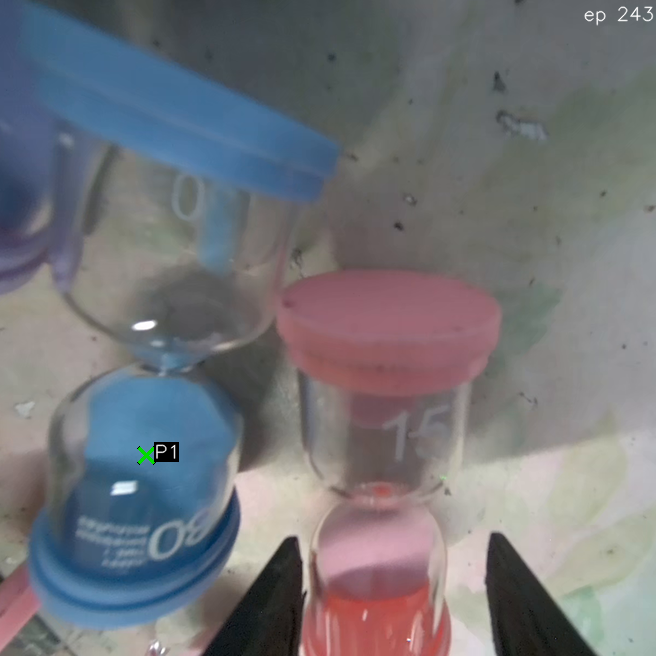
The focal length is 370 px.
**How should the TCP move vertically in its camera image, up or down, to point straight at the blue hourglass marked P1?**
up

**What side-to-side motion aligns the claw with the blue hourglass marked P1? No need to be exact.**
left: 0.05 metres

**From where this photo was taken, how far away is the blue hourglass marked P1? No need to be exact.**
approx. 0.08 metres

